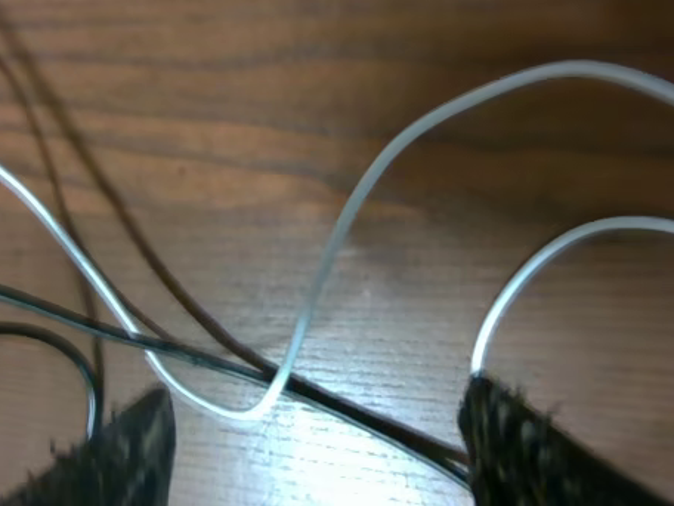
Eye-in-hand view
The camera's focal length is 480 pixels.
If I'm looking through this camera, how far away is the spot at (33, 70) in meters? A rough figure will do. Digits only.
0.18
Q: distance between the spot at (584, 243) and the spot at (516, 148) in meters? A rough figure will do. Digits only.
0.03
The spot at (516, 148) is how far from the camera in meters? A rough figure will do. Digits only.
0.15
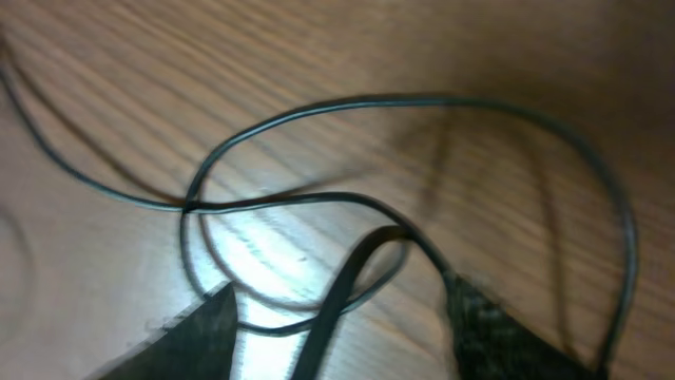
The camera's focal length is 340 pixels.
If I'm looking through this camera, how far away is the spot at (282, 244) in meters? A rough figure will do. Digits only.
0.18
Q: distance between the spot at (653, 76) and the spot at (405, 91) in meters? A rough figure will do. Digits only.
0.10
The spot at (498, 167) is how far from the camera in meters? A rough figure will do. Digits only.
0.16
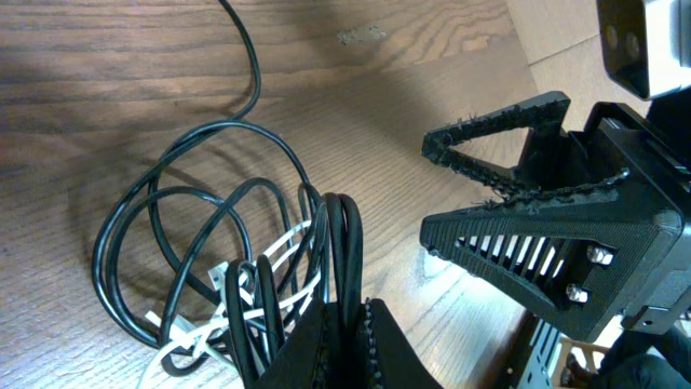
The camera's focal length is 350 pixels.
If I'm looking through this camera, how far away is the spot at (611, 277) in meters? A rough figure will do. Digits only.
0.12
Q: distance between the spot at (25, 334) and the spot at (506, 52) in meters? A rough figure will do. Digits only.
0.76
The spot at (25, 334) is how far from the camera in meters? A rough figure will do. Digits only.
0.17
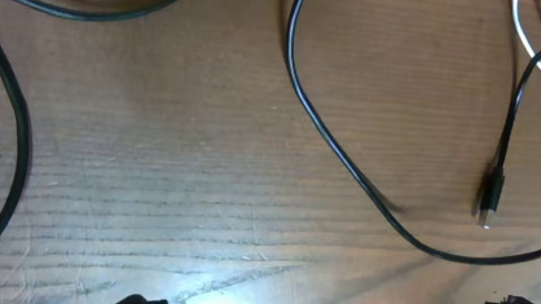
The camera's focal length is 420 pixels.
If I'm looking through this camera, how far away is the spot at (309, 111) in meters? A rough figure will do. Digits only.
0.25
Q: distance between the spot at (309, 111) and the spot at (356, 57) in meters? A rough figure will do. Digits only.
0.05
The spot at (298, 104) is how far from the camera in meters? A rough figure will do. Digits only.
0.25
